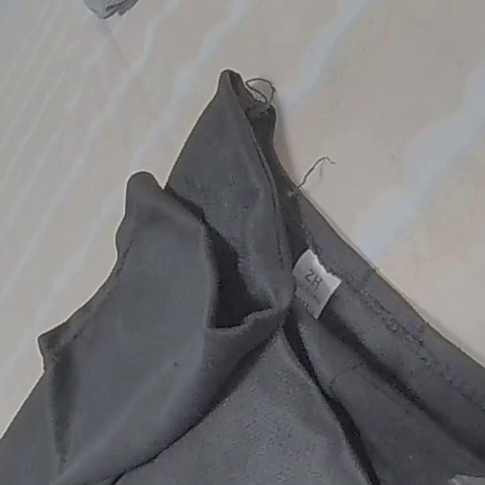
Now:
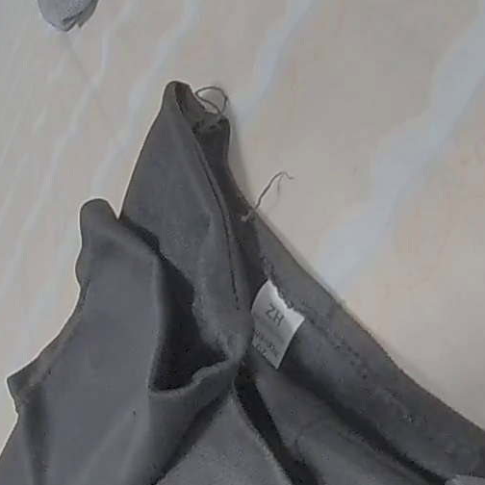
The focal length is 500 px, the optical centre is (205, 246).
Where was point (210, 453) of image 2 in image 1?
[254, 392]
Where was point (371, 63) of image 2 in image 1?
[413, 68]
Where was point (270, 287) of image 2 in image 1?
[310, 254]
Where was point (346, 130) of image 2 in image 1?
[387, 123]
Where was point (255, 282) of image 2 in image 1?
[296, 249]
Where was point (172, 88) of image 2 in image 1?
[227, 75]
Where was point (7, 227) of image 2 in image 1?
[33, 201]
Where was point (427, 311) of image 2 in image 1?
[452, 276]
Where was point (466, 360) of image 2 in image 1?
[484, 317]
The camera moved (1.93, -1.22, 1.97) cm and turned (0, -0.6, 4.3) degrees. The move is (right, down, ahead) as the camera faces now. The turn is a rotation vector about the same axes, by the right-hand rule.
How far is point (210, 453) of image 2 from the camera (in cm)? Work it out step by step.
In image 1: (254, 392)
Lens distortion: too large to triangulate
Depth ≈ 14.2 cm
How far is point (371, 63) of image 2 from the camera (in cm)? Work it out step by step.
In image 1: (413, 68)
Lens distortion: too large to triangulate
Depth ≈ 13.9 cm
